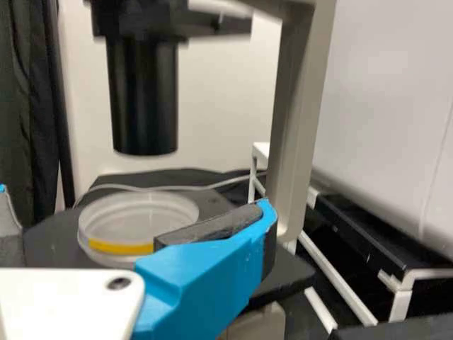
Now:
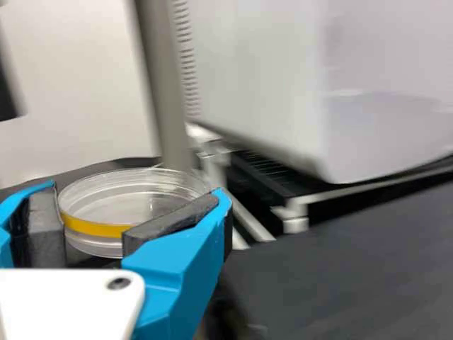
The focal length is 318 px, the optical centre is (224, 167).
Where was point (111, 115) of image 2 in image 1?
[186, 132]
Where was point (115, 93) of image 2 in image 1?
[193, 111]
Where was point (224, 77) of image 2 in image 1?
[333, 126]
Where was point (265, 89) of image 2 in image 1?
[387, 150]
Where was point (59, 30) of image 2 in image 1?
hidden
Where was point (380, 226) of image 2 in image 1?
out of view
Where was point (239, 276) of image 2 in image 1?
out of view
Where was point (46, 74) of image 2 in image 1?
hidden
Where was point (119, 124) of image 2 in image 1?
[191, 141]
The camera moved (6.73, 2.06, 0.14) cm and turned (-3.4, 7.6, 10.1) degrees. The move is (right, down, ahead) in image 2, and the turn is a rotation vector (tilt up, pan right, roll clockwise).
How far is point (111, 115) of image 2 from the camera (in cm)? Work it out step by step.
Same point in image 1: (186, 132)
Lens distortion: small
Without the rotation = (186, 132) rotated by (3.4, -7.6, -10.1) degrees = (134, 123)
Disparity in x = 134 - 111 = 23 px
Pixels from centre = 134 - 224 = -90 px
Depth = (focal length × move right - pixels from centre × move ahead) / disparity = (318 × 6.73 - (-90) × 0.14) / 23 = (2140.14 - (-12.6)) / 23 = 2152.74 / 23 = 93.6 cm
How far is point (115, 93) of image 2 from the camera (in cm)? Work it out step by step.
Same point in image 1: (193, 111)
Lens distortion: small
Without the rotation = (193, 111) rotated by (3.4, -7.6, -10.1) degrees = (138, 100)
Disparity in x = 138 - 115 = 23 px
Pixels from centre = 138 - 224 = -86 px
Depth = (focal length × move right - pixels from centre × move ahead) / disparity = (318 × 6.73 - (-86) × 0.14) / 23 = (2140.14 - (-12.04)) / 23 = 2152.18 / 23 = 93.6 cm
